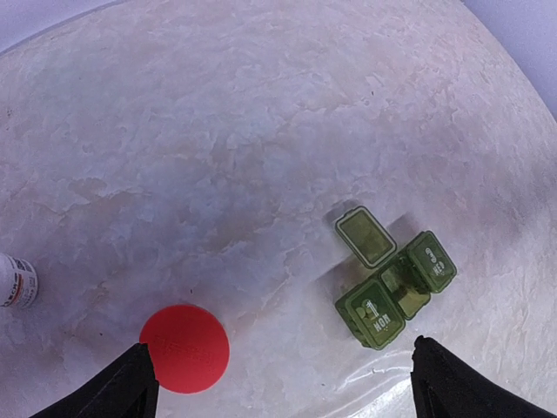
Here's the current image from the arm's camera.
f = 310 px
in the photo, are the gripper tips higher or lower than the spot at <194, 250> lower
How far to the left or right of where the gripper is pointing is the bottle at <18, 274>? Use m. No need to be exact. 0.15 metres to the left
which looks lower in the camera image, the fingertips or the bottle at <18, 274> the fingertips
